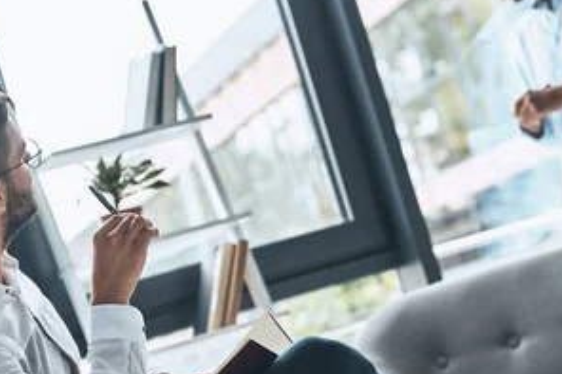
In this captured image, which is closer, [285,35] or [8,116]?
[8,116]

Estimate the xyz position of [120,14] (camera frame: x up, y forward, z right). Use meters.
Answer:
(0.43, 3.65, -0.40)

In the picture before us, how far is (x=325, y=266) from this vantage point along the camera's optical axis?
3.74 m

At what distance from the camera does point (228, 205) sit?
336 centimetres

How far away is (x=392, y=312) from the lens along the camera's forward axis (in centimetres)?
332

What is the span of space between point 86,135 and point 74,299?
0.48 m

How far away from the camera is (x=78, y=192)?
11.4 ft

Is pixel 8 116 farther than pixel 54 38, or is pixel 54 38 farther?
pixel 54 38

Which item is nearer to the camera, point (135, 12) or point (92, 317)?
point (92, 317)

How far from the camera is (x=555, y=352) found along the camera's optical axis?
3.25 m

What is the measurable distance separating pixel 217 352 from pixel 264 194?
2.15 feet

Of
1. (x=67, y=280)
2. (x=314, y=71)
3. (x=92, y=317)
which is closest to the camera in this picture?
(x=92, y=317)

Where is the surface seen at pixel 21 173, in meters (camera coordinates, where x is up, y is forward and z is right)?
(0.02, 2.21, -0.39)

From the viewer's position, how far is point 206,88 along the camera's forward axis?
3741 mm

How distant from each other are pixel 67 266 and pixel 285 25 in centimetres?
101

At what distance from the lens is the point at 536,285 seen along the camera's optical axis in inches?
130

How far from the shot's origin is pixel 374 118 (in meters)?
3.76

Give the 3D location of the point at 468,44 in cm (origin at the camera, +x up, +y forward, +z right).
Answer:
(39, 400, 52)

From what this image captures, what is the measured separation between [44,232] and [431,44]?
48.1 inches

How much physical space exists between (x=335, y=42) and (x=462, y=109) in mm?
408

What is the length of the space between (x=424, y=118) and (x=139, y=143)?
99 cm

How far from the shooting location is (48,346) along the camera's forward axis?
2206 millimetres

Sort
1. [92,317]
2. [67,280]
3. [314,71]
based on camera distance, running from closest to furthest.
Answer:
[92,317]
[67,280]
[314,71]
